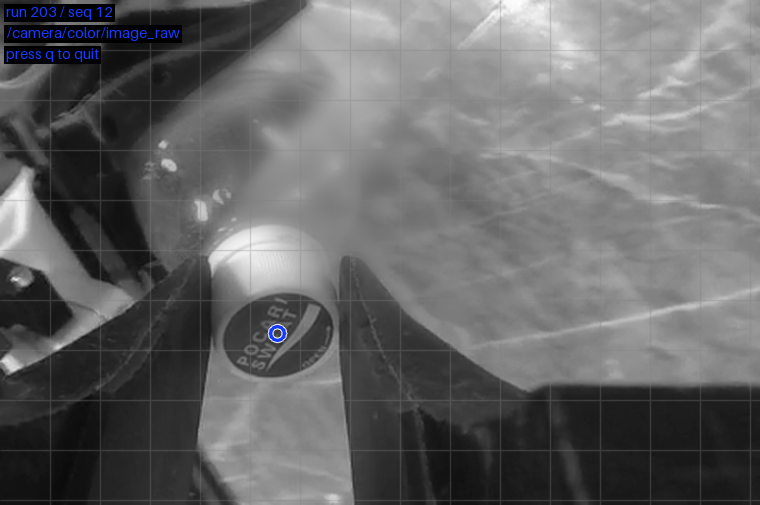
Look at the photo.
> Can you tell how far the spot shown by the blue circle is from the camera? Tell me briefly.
Roughly 14.3cm.
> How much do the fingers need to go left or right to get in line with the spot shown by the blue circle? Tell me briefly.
Just about 0.1cm to the right.
